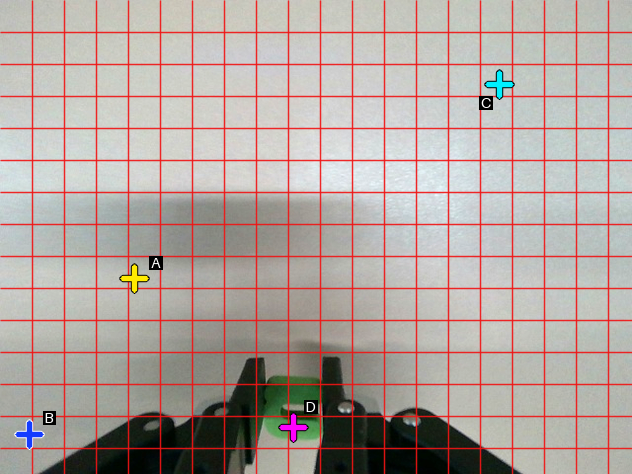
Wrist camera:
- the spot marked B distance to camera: 17.6 cm.
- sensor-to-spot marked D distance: 15.0 cm.
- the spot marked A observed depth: 17.1 cm.
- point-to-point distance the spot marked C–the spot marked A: 18.2 cm.
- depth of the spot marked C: 16.4 cm.
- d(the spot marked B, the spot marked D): 12.8 cm.
